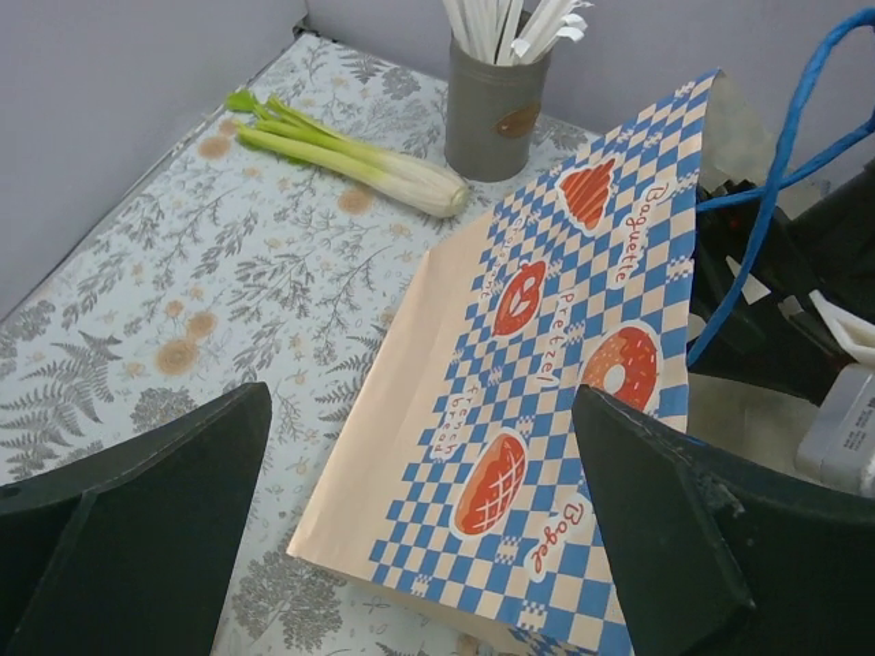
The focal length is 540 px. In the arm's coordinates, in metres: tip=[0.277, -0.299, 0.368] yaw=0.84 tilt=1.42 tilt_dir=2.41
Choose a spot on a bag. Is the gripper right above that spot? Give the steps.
Bag: at (451, 504)
Where the gripper would land: (418, 515)
Error right in the picture ≈ 0.016 m
Error up in the picture ≈ 0.001 m
Picture right, in the arm's axes = (cos(yaw), sin(yaw)) = (cos(0.84), sin(0.84)) = (0.667, 0.745)
Picture up, in the arm's axes = (-sin(yaw), cos(yaw)) = (-0.745, 0.667)
Move = error right · picture right + error up · picture up = 0.016 · (0.667, 0.745) + 0.001 · (-0.745, 0.667) = (0.010, 0.013) m
Target = tip + move = (0.277, -0.299) + (0.010, 0.013) = (0.287, -0.286) m
Length of the move = √(0.010² + 0.013²) = 0.016 m
Lined up (within 0.02 m)? 0.016 < 0.02, so yes
